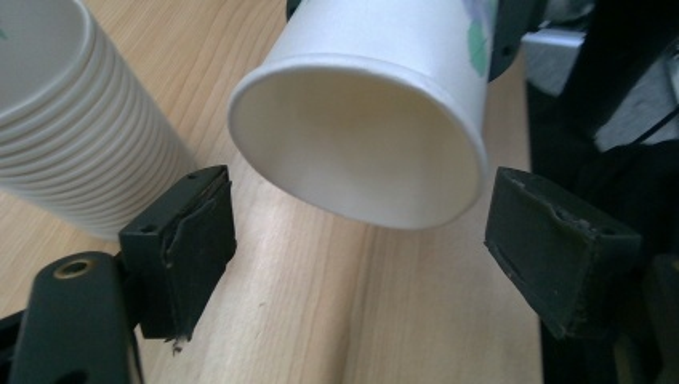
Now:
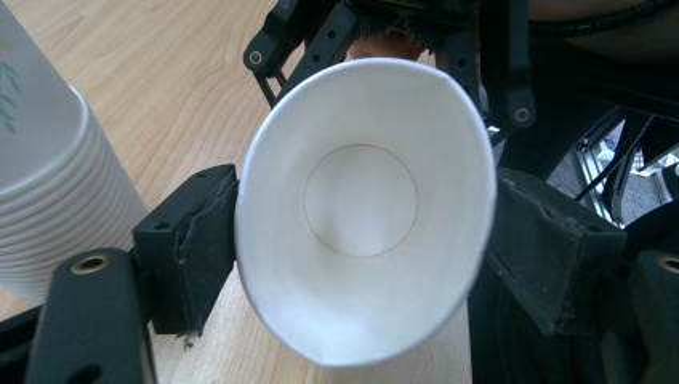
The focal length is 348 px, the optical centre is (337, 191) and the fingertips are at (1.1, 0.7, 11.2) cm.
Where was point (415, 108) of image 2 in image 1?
out of view
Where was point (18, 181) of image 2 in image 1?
[20, 101]
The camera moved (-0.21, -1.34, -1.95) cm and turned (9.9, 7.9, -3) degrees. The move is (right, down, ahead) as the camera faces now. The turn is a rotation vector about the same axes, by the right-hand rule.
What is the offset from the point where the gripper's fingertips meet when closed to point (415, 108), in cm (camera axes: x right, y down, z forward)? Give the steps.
Same point in image 1: out of view, so can't triangulate
Depth by eye ≈ 9.7 cm
Right of the camera = (x − centre x) × depth / focal length = (415 − 337) × 9.7 / 348 = 2.2 cm
Down from the camera = (y − centre y) × depth / focal length = (108 − 191) × 9.7 / 348 = -2.3 cm
From the fingertips = (right, down, depth) − fingertips = (2.2, -2.3, 9.7) − (1.1, 0.7, 11.2) = (1.1, -3.0, -1.5) cm
Between the fingers? no
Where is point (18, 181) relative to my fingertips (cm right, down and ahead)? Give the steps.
Same point in image 1: (20, 101)
Lens distortion: small
With the camera's turn undone = (20, 101) rotated by (-9.9, -7.9, 3) degrees = (-62, 135)
Shift in x = -62 − 18 = -80 px
Pixels from centre = -62 − 337 = -399 px
Depth = (focal length × move right − pixels from centre × move ahead) / shift = (348 × (-0.21) − (-399) × (-1.95)) / (-80) = (-73.08 − 778.05) / (-80) = -851.13 / (-80) = 10.6 cm
Right of the camera = (x − centre x) × depth / focal length = (18 − 337) × 10.6 / 348 = -9.7 cm
Down from the camera = (y − centre y) × depth / focal length = (181 − 191) × 10.6 / 348 = -0.3 cm
From the fingertips = (right, down, depth) − fingertips = (-9.7, -0.3, 10.6) − (1.1, 0.7, 11.2) = (-10.8, -1.0, -0.6) cm
Between the fingers? no
